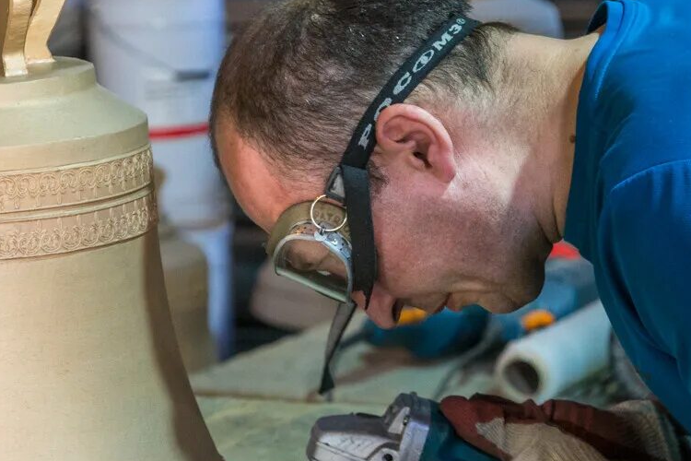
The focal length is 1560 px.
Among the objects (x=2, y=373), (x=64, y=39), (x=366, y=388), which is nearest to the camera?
(x=2, y=373)

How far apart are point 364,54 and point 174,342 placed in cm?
29

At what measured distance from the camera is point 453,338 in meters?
2.85

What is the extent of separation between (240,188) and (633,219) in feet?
1.18

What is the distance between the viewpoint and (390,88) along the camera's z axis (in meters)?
1.26

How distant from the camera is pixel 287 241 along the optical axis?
1.28 meters

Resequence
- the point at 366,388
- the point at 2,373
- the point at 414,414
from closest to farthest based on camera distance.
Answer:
the point at 2,373 < the point at 414,414 < the point at 366,388

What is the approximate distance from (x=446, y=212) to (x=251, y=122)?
0.59 feet

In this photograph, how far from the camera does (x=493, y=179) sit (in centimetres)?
131

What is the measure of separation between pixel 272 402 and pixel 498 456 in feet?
2.06

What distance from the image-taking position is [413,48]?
50.3 inches

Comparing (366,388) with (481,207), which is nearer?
(481,207)

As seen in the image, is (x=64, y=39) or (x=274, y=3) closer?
(x=274, y=3)

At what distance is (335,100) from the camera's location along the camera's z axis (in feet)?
4.13

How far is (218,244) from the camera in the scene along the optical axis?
403cm

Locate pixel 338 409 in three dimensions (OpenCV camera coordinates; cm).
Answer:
(-1, 23, 203)

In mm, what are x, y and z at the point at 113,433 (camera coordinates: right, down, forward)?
(-178, 156, 1195)

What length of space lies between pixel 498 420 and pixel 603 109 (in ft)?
1.17

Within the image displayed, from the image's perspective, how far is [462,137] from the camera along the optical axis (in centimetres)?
128

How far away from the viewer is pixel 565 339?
8.24ft

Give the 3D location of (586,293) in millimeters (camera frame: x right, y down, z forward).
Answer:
(456, 120, 2970)

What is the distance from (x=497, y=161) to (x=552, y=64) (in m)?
0.10

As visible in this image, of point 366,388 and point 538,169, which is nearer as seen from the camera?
point 538,169
